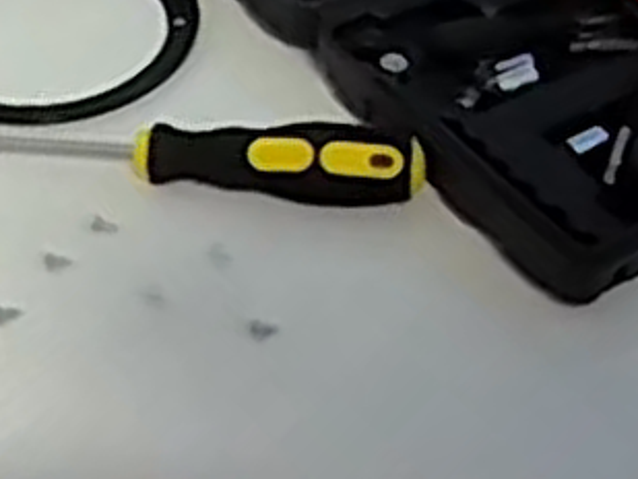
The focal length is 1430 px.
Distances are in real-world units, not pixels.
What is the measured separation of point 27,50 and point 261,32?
10.1 cm

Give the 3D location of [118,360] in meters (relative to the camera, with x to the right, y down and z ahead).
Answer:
(-0.067, 0.040, 0.489)

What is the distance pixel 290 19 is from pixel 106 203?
0.118 m

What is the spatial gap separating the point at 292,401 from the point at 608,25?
24.6cm

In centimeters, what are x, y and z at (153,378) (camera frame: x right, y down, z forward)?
(-5.5, 4.6, 48.5)

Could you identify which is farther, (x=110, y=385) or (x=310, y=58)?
(x=310, y=58)

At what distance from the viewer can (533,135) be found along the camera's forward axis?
0.557 meters

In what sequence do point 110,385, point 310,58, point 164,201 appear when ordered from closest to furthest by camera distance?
point 110,385 → point 164,201 → point 310,58

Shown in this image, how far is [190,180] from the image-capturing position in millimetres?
544

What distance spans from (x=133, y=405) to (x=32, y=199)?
0.105m

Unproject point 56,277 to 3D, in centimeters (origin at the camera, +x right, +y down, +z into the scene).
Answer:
(-9.3, 1.3, 51.4)

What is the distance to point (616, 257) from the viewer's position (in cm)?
50.6

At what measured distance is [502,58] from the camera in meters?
0.596

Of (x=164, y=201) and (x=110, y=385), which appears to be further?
(x=164, y=201)

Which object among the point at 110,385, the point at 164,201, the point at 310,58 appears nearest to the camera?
the point at 110,385

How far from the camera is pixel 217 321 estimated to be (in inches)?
19.97

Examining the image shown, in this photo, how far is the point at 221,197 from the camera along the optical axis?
0.542 metres

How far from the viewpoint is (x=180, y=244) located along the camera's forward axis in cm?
53.1

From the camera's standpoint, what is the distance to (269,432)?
1.578 ft

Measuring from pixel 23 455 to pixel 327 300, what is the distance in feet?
0.382

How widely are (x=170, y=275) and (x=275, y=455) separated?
0.268ft

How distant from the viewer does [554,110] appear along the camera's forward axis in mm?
583
